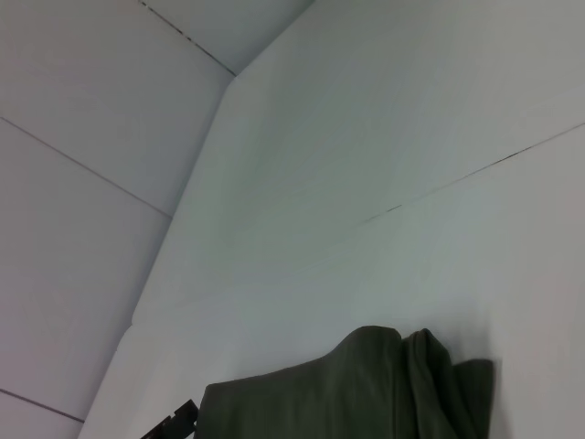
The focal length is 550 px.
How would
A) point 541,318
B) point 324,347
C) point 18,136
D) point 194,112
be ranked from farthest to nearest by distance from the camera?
point 194,112 > point 18,136 > point 324,347 > point 541,318

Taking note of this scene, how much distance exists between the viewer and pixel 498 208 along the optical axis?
15.04 inches

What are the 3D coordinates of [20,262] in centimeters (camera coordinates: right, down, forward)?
(-43.3, 6.5, 87.4)

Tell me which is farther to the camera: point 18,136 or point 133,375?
point 18,136

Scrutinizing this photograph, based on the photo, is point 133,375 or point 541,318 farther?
point 133,375

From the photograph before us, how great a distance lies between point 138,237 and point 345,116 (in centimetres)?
51.7

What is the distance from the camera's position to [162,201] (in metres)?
1.054

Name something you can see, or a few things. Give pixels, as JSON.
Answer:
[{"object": "shirt", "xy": [366, 393]}]

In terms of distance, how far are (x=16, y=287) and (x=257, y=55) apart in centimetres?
62.7

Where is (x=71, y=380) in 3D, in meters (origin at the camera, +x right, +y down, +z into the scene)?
(-0.356, 0.250, 0.881)

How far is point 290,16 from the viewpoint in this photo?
1028 mm

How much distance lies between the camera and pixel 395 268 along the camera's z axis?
0.437 meters

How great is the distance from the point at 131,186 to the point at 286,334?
611 millimetres

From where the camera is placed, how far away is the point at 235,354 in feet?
1.878

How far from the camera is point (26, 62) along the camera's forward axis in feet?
3.124

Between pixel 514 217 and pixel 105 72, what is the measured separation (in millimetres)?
882

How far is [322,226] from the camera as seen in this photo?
1.853 ft

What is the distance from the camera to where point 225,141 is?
1.017 metres
